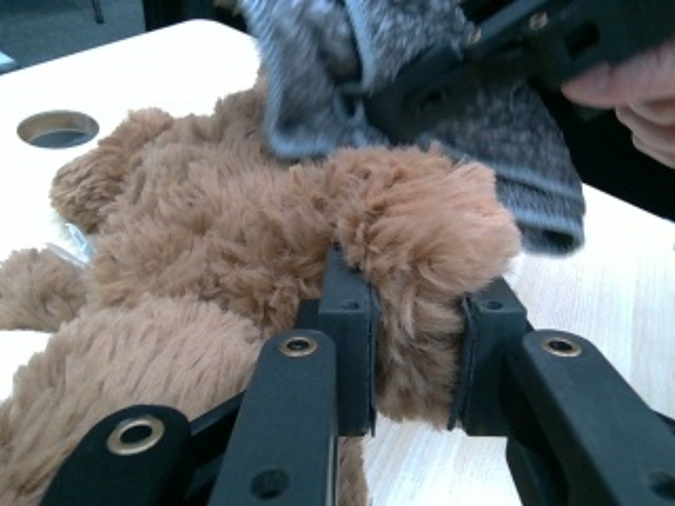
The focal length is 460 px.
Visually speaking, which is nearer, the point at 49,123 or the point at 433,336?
the point at 433,336

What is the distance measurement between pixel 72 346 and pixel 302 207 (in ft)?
0.190

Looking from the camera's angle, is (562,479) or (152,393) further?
(152,393)

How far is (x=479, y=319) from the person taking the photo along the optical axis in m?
0.079

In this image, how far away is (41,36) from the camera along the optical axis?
65.96 inches

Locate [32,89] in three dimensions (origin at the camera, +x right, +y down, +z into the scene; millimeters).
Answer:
(-232, -125, 361)

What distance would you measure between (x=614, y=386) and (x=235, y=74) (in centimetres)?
44.1

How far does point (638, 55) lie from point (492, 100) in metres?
0.050

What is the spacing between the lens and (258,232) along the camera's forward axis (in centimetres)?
12.1

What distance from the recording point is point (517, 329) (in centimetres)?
7.9

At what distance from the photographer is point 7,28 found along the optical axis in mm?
1671

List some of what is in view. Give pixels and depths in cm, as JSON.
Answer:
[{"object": "brown plush", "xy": [233, 243], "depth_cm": 12.4}]

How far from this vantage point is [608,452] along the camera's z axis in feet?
0.163

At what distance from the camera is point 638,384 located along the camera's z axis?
0.263 metres

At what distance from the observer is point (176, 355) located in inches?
3.84

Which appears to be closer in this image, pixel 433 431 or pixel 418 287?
pixel 418 287

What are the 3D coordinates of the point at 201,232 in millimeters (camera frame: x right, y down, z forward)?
(-39, -6, 134)

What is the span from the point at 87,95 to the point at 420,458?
1.173 feet
